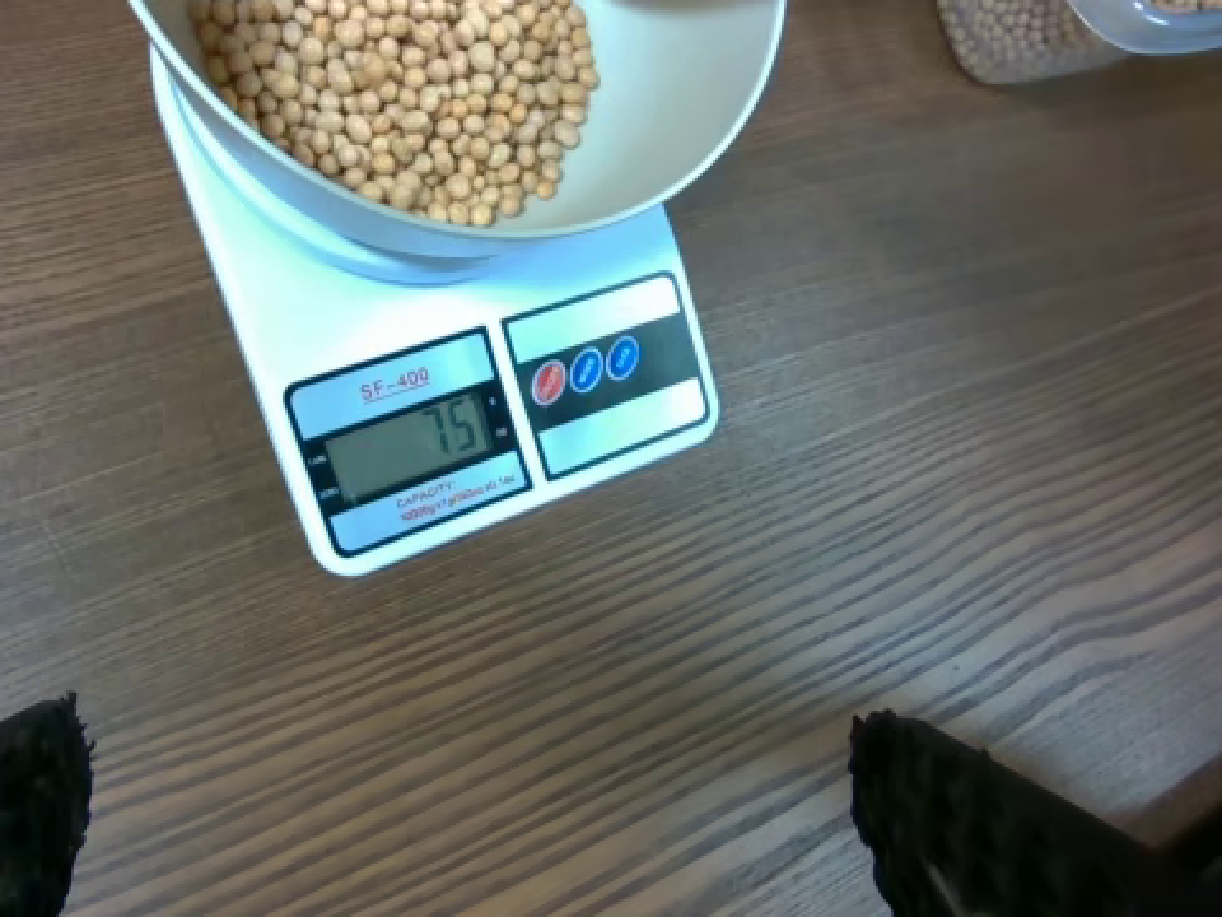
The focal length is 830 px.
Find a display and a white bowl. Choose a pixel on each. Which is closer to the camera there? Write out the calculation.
Display: pixel (413, 444), depth ≈ 25.8 cm
White bowl: pixel (683, 49), depth ≈ 23.5 cm
Depths: 23.5 < 25.8
Answer: white bowl
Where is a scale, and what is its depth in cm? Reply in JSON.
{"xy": [474, 393], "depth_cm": 26.4}
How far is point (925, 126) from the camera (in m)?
0.35
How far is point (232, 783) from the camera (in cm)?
25.0
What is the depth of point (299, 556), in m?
0.26
